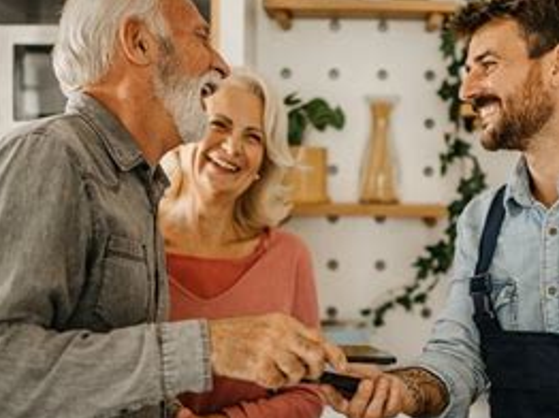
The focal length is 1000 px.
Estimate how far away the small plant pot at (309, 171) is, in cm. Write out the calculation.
Edge pixels: (307, 145), (309, 204)
Actual size ≈ 18.2 cm
Size in the image = √((309 − 307)² + (204 − 145)²) = 59 px
Distance = focal length × actual size / size in the image = 1000 × 18.2 / 59 = 308.5 cm
